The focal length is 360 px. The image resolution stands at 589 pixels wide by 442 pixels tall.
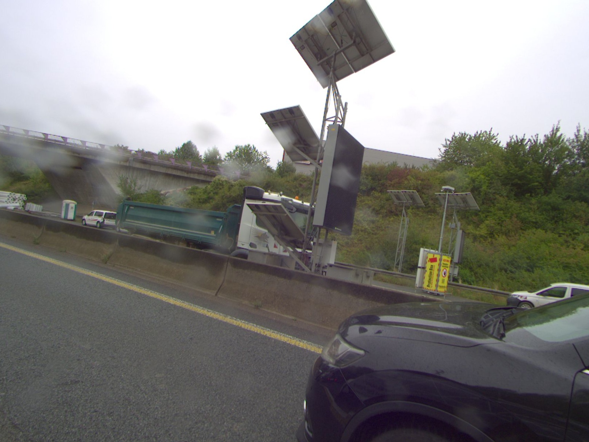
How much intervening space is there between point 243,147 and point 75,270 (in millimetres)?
64596

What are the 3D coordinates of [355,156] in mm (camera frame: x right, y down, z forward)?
(1369, -1393, 8136)

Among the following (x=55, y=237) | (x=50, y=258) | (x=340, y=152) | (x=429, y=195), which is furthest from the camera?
(x=429, y=195)

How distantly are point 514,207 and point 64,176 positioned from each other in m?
60.8

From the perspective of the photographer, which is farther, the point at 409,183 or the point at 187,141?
the point at 187,141

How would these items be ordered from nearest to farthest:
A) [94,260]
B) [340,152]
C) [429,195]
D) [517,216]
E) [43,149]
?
[340,152] → [94,260] → [517,216] → [429,195] → [43,149]

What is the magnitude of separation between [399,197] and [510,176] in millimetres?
12567

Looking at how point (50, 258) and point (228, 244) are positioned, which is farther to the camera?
point (228, 244)

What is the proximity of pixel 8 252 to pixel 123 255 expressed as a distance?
2392 mm

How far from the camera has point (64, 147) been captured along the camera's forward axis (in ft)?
166

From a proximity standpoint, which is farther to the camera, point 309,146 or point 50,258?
point 50,258

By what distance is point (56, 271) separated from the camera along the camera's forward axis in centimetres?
778

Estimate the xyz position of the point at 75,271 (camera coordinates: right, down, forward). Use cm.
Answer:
(-465, 103, 801)

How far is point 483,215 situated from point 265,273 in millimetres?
28824

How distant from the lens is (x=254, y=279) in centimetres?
710

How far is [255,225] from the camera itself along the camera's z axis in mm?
11686

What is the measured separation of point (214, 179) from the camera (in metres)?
48.6

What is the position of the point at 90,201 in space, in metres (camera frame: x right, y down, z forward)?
(-30.52, -2.82, 56.51)

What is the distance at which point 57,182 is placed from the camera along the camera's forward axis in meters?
59.8

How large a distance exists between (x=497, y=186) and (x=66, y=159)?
2190 inches

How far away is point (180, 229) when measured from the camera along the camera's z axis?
44.4 feet

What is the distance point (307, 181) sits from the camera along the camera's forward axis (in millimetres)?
46548

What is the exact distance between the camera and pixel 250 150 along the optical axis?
221 feet
